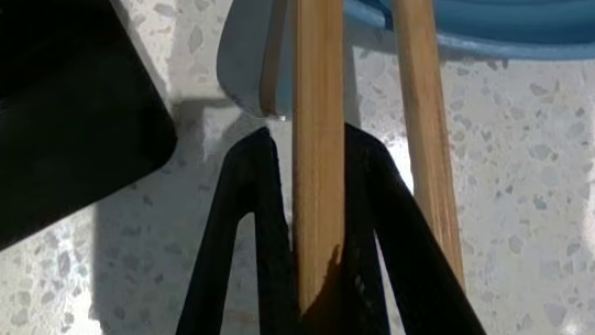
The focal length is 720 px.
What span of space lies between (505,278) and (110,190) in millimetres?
95

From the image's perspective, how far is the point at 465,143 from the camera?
0.558 feet

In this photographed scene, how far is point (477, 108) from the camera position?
0.557 ft

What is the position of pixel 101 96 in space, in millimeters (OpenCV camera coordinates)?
(-45, -16, 158)

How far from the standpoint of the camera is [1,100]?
0.15m

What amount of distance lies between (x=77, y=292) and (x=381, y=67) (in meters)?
0.09

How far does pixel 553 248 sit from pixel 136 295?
99 millimetres

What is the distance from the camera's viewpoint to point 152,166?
16.0 centimetres

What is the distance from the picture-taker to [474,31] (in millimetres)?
149

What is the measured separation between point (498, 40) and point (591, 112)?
4.2cm

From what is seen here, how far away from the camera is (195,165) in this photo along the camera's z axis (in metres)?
0.17

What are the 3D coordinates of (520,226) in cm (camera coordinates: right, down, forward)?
(5.2, 1.4, 17.2)

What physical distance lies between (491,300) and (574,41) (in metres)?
0.06

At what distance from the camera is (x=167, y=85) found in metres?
0.16

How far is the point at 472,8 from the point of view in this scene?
157 millimetres

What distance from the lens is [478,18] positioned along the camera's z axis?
0.506 ft

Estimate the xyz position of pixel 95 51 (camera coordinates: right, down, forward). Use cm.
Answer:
(-4.6, -2.6, 15.8)

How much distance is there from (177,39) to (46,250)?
5.8cm
